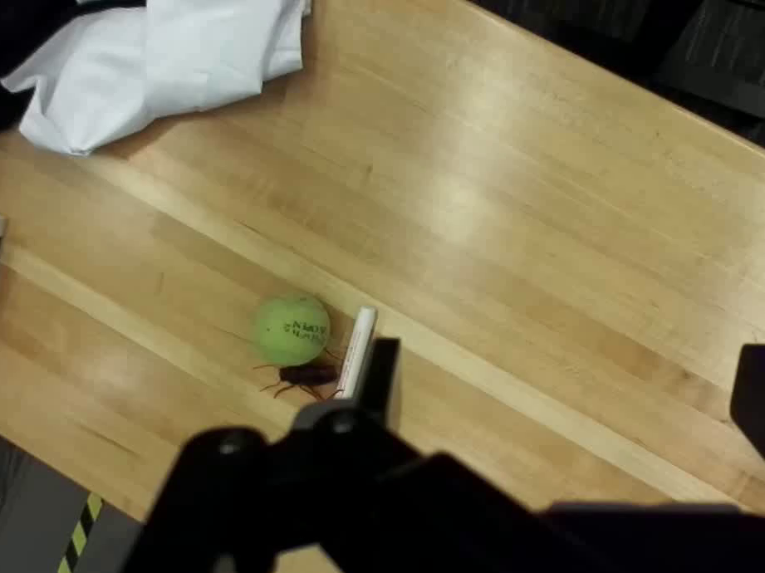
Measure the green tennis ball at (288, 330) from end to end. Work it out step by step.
True span ≈ 6.1 cm
Edges: (253, 336), (329, 325)
Apparent span = √((329 − 253)² + (336 − 325)²) = 77 px
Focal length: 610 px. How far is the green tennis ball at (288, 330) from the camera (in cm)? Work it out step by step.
Depth = focal length × true span / apparent span = 610 × 6.1 / 77 = 48.3 cm
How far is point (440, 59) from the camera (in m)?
0.505
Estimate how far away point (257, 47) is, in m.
0.488
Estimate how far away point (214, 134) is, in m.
0.548
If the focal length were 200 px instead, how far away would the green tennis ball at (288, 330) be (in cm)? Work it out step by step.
Depth = focal length × true span / apparent span = 200 × 6.1 / 77 = 15.8 cm
